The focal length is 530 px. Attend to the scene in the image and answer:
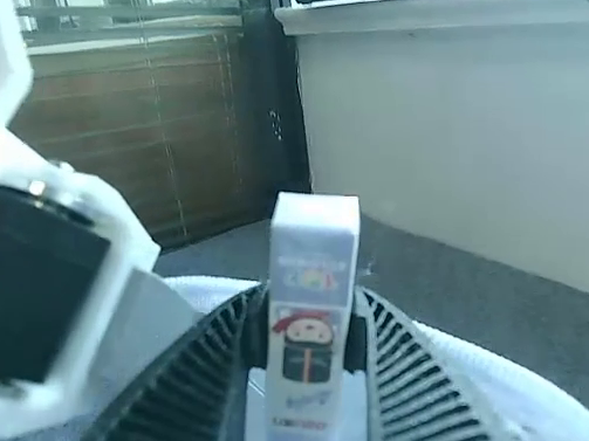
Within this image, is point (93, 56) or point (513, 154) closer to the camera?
point (513, 154)

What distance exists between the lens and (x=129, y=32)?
24.18 inches

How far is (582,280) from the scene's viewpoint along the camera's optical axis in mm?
455

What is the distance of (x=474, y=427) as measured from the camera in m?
0.085

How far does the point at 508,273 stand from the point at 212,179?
0.387 m

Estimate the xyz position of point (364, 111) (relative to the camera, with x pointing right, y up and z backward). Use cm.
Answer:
(8.6, 13.3, -63.7)

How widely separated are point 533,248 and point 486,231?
0.054 metres

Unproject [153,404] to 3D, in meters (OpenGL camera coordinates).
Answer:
(-0.023, -0.030, -0.091)

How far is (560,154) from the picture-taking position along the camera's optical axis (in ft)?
1.445

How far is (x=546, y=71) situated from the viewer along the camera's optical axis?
1.404ft

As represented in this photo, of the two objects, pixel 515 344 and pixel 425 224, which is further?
pixel 425 224

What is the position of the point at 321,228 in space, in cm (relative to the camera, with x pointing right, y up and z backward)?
(0.6, -0.2, -11.4)

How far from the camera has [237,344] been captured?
110mm

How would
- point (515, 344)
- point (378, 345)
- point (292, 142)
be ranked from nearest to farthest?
1. point (378, 345)
2. point (515, 344)
3. point (292, 142)

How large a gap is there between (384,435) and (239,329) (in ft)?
0.135

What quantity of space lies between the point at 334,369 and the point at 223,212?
0.604m

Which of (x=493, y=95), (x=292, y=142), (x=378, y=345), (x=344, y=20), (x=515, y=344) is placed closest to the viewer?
(x=378, y=345)

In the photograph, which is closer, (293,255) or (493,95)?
(293,255)

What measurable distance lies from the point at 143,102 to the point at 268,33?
185mm

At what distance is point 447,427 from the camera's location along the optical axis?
8.6 centimetres

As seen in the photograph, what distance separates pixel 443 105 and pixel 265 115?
0.267 meters

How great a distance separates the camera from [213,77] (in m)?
0.671

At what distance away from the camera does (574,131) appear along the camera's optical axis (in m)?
0.424
